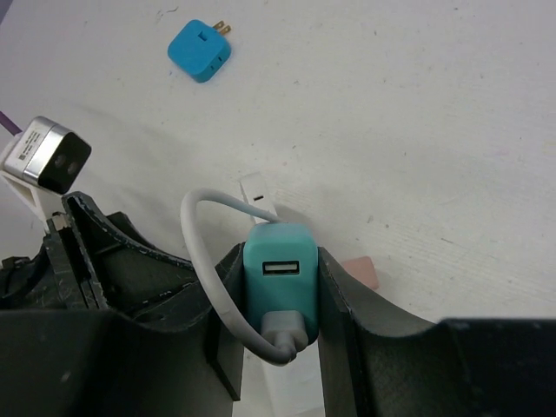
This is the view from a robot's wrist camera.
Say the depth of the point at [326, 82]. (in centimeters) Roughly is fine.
roughly 34 centimetres

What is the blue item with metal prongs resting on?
The pale tabletop.

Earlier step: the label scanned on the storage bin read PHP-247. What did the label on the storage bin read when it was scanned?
PHP-247

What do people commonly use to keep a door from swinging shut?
A doorstop.

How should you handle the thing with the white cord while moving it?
Grip it firmly by its body and keep the cord from snagging or being pulled.

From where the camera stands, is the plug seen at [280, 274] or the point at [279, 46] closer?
the plug seen at [280, 274]

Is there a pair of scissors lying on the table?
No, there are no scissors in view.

